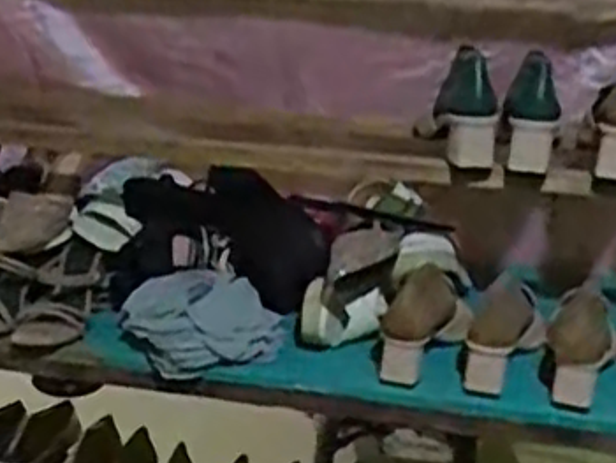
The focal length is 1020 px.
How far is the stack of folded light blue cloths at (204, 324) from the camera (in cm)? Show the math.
Edges: (144, 351), (283, 316)
Real size ≈ 18.6 cm
Size in pixels = √((283 − 144)² + (351 − 316)²) = 143 px
Distance from the camera = focal length × real size / size in pixels = 1020 × 18.6 / 143 = 132.7 cm
